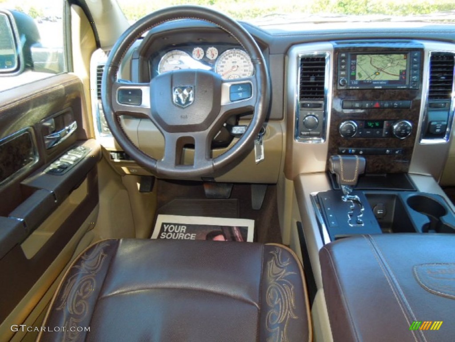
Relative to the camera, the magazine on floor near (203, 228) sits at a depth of 1794 millimetres.
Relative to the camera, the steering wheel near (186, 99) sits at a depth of 1271 millimetres.
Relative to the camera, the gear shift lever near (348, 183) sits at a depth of 1344 millimetres.
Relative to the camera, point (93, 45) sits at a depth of 1561 millimetres.
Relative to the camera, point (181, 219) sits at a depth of 1846 millimetres.
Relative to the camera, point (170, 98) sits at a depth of 1274 millimetres.
